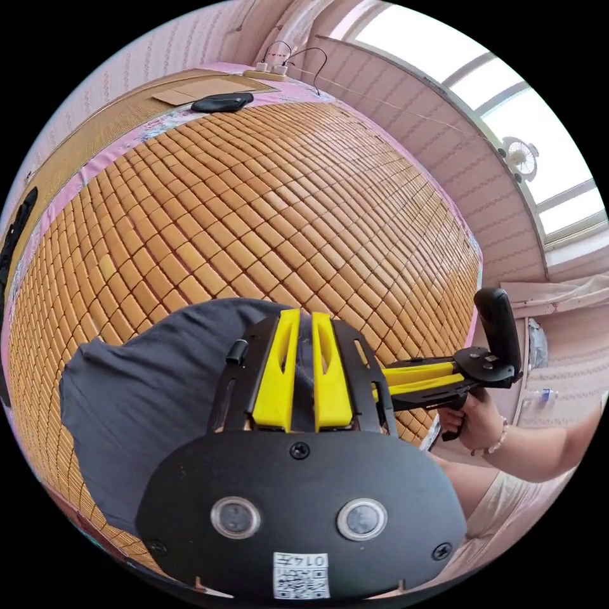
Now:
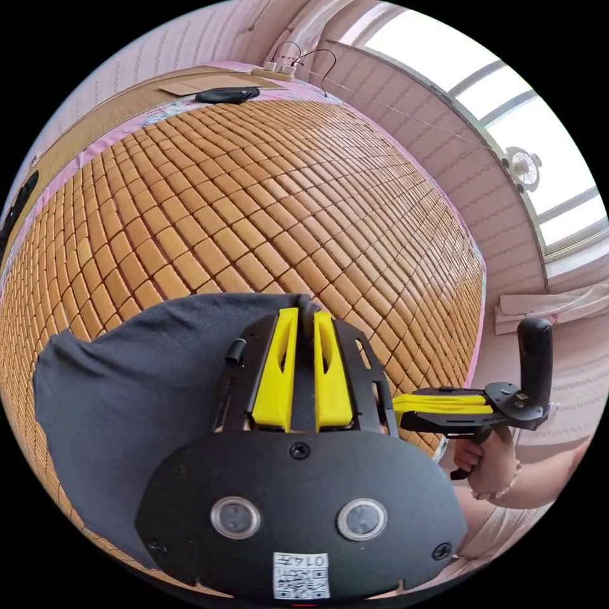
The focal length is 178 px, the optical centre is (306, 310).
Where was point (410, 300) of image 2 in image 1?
[399, 293]
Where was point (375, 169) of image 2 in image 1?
[368, 170]
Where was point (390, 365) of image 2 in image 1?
[380, 350]
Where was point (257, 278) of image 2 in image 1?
[265, 282]
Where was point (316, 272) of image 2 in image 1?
[314, 274]
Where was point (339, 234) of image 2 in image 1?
[333, 239]
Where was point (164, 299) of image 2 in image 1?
[189, 303]
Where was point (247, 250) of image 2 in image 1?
[256, 259]
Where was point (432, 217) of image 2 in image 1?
[425, 212]
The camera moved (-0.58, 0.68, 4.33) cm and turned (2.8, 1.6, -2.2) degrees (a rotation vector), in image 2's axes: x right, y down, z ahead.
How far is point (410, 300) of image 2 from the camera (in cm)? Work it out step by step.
In image 1: (399, 293)
Lens distortion: too large to triangulate
Depth ~ 25.8 cm
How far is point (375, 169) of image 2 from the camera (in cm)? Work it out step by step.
In image 1: (368, 170)
Lens distortion: too large to triangulate
Depth ~ 32.4 cm
